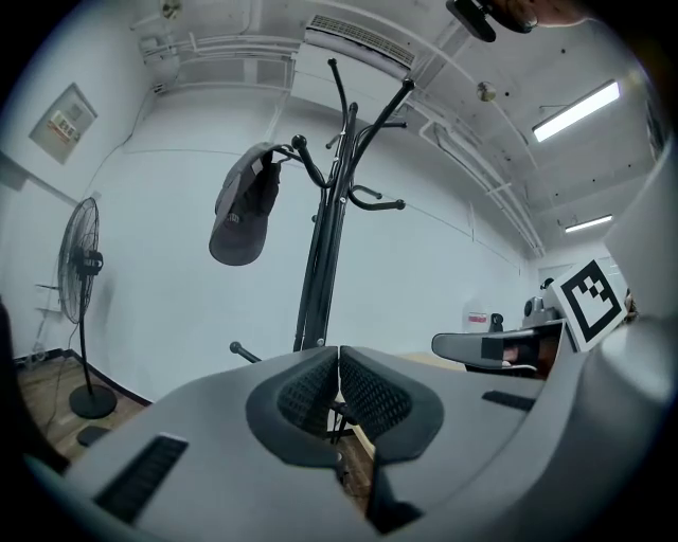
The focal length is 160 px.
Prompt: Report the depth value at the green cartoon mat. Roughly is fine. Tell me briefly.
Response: I can't find the green cartoon mat in this picture.

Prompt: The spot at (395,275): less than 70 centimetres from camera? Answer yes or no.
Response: no

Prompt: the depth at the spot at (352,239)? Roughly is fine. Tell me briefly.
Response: Somewhere near 131 centimetres.

